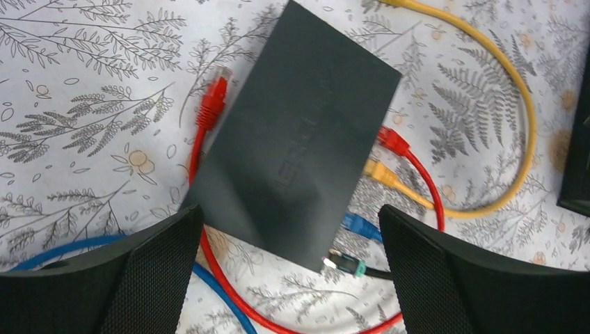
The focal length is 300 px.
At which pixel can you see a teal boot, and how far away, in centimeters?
[360, 268], 21.3 centimeters

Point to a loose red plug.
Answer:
(212, 105)

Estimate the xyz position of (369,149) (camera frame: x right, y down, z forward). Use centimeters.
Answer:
(5.3, -1.5, 21.6)

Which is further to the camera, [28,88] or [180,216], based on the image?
[28,88]

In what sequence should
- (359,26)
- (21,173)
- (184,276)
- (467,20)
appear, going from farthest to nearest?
(467,20)
(359,26)
(21,173)
(184,276)

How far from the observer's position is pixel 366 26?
24.6 centimetres

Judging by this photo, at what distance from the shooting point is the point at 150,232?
0.341 feet

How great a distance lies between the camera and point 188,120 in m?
0.206

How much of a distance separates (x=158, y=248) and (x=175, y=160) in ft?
0.376

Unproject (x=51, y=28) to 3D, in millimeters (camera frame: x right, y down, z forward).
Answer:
(-153, -88, 184)

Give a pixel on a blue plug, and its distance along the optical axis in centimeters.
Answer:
[361, 225], 21.7 centimeters

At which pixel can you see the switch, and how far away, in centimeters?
(298, 125), 20.2 centimeters

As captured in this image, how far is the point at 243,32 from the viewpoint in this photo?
0.714ft

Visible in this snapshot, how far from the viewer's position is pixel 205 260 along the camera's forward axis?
0.681 ft

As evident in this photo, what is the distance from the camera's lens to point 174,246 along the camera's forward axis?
0.371ft

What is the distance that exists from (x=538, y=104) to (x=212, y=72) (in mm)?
318

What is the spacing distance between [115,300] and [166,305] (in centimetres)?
3.4

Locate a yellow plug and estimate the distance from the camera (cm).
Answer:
[379,171], 22.4 cm

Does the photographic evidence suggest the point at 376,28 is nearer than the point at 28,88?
No

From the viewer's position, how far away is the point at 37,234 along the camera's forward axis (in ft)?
0.591

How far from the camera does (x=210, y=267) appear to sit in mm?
204

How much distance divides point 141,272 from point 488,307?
92 millimetres
